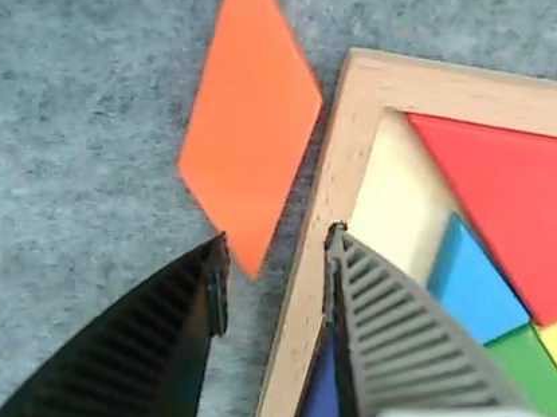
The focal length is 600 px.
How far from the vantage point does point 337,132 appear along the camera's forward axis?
0.128 metres

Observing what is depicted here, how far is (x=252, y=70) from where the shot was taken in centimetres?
12.5

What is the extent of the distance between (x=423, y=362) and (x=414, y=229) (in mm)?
61

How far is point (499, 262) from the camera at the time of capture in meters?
0.144

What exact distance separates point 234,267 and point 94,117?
52mm

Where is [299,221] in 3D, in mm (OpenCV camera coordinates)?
(5, 3, 150)

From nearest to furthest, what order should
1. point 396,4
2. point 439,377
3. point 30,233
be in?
1. point 439,377
2. point 396,4
3. point 30,233

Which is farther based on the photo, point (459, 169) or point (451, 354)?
point (459, 169)

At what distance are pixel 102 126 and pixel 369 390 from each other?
0.085m

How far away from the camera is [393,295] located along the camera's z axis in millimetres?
105

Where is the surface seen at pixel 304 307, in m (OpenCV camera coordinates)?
(0.006, 0.024, 0.152)

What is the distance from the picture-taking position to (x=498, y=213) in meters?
0.138

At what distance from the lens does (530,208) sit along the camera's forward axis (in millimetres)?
137

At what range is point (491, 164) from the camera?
0.131 m

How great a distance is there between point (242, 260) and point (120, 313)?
0.049 m

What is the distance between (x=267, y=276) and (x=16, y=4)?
8.7cm

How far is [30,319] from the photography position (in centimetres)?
16.5

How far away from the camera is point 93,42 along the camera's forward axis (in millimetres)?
126

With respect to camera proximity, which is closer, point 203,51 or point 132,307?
point 132,307

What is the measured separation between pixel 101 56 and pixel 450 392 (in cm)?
9.5

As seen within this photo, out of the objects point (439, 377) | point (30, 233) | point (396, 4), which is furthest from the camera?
point (30, 233)

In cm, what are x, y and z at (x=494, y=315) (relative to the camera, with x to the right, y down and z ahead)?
(5.2, 2.6, 15.1)

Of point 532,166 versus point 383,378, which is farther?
point 532,166
